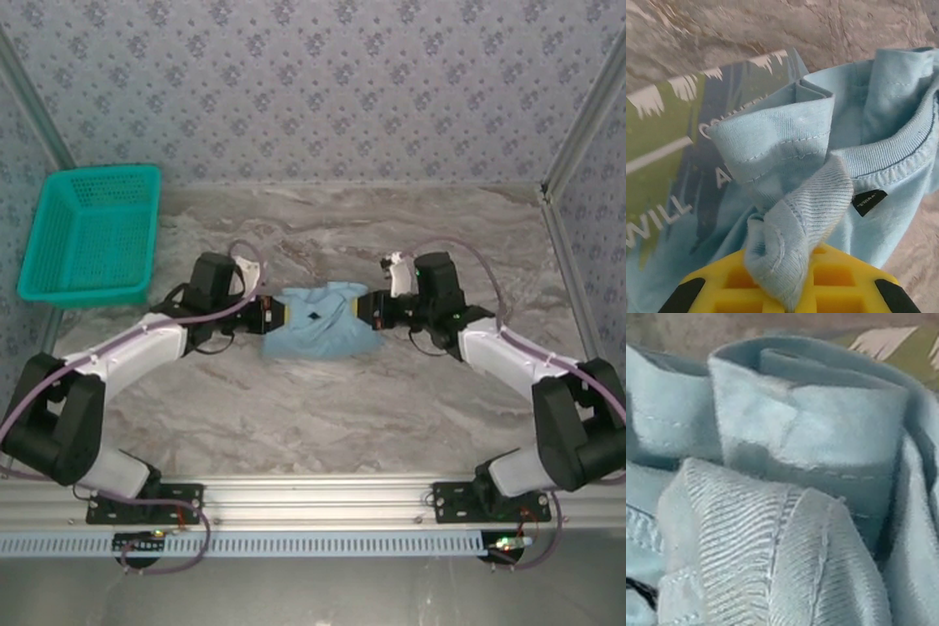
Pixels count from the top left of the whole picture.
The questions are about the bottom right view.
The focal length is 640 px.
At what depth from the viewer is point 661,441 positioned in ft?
0.541

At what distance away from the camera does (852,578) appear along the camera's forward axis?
7.5 cm

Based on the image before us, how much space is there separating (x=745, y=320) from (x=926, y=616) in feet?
1.079

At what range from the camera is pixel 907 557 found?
0.077m

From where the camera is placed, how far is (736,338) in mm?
380

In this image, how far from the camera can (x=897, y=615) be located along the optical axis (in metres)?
0.074

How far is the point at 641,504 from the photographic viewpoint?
0.547 feet

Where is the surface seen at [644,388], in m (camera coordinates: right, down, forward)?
(-0.034, -0.020, 0.164)

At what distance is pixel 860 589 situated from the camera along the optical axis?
0.074 m

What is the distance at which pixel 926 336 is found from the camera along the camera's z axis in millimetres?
243

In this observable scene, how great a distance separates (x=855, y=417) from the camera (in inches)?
3.51

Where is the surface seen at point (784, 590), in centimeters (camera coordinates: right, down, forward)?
(0.0, 1.4, 7.5)

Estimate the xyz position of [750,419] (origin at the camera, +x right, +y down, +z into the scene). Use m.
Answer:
(-0.005, -0.008, 0.100)
